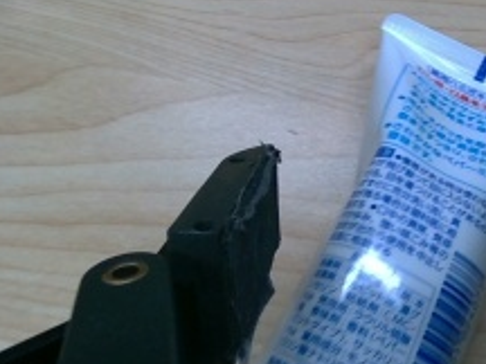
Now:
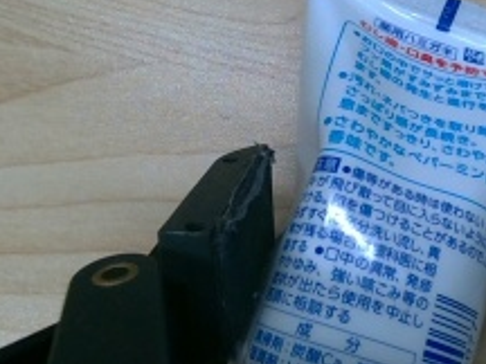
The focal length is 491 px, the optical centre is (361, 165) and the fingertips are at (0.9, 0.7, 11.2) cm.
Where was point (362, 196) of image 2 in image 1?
[407, 175]
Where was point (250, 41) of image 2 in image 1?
[318, 80]
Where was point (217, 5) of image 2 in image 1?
[294, 53]
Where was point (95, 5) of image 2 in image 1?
[202, 49]
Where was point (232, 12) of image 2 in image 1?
[306, 58]
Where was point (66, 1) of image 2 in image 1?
[181, 45]
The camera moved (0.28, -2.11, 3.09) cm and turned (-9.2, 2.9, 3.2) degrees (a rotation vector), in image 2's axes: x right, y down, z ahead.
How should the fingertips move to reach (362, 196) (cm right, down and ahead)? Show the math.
Same point in image 1: (407, 175)
Lens distortion: small
Without the rotation = (407, 175) rotated by (9.2, -2.9, -3.2) degrees = (381, 94)
Parallax in y = 94 − 196 = -102 px
Pixels from centre = 94 − 165 = -71 px
Depth = (focal length × move down − pixels from centre × move ahead) / parallax = (491 × (-2.11) − (-71) × 3.09) / (-102) = (-1036.01 − (-219.39)) / (-102) = -816.62 / (-102) = 8.0 cm
Right of the camera = (x − centre x) × depth / focal length = (362 − 361) × 8.0 / 491 = 0.0 cm
Down from the camera = (y − centre y) × depth / focal length = (196 − 165) × 8.0 / 491 = 0.5 cm
From the fingertips = (right, down, depth) − fingertips = (0.0, 0.5, 8.0) − (0.9, 0.7, 11.2) = (-0.9, -0.2, -3.2) cm
Between the fingers? maybe
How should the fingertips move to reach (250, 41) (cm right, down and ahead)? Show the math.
Same point in image 1: (318, 80)
Lens distortion: small
Without the rotation = (318, 80) rotated by (9.2, -2.9, -3.2) degrees = (283, -2)
Parallax in y = -2 − 41 = -43 px
Pixels from centre = -2 − 165 = -167 px
Depth = (focal length × move down − pixels from centre × move ahead) / parallax = (491 × (-2.11) − (-167) × 3.09) / (-43) = (-1036.01 − (-516.03)) / (-43) = -519.98 / (-43) = 12.1 cm
Right of the camera = (x − centre x) × depth / focal length = (250 − 361) × 12.1 / 491 = -2.7 cm
Down from the camera = (y − centre y) × depth / focal length = (41 − 165) × 12.1 / 491 = -3.1 cm
From the fingertips = (right, down, depth) − fingertips = (-2.7, -3.1, 12.1) − (0.9, 0.7, 11.2) = (-3.6, -3.8, 0.9) cm
Between the fingers? no
